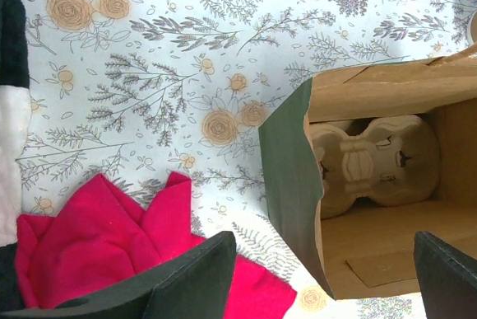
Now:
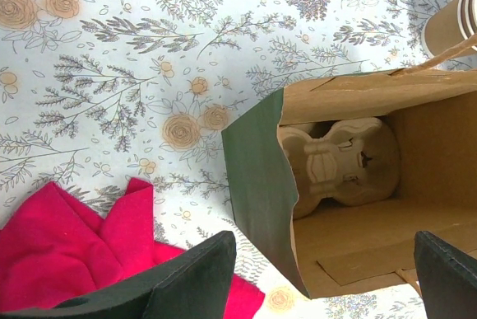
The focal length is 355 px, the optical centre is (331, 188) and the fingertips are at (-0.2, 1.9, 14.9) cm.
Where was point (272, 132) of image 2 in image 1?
[300, 126]
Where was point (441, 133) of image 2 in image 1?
out of view
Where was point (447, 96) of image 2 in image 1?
out of view
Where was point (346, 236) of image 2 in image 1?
[379, 237]
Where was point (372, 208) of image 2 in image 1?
[409, 209]
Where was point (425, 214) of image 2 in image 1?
[466, 217]
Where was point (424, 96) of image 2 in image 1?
[468, 90]
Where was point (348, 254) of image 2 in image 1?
[379, 255]
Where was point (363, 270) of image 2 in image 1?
[394, 272]
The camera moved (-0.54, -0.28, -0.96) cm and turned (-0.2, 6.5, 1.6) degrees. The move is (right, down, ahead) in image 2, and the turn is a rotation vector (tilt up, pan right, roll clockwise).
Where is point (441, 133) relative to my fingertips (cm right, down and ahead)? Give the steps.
In image 1: out of view, so can't triangulate
Depth by eye ~ 36.6 cm
Right of the camera = (x - centre x) * depth / focal length = (441 - 331) * 36.6 / 355 = 11.3 cm
Down from the camera = (y - centre y) * depth / focal length = (133 - 188) * 36.6 / 355 = -5.7 cm
From the fingertips = (right, down, depth) - fingertips = (11.3, -5.7, 36.6) - (-0.2, 1.9, 14.9) = (11.5, -7.6, 21.7) cm
Between the fingers? no
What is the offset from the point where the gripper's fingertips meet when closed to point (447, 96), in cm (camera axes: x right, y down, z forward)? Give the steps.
In image 1: out of view, so can't triangulate
Depth by eye ~ 32.4 cm
Right of the camera ~ 10.7 cm
Down from the camera ~ -8.5 cm
From the fingertips = (right, down, depth) - fingertips = (10.7, -8.5, 32.4) - (-0.2, 1.9, 14.9) = (10.9, -10.4, 17.5) cm
Between the fingers? no
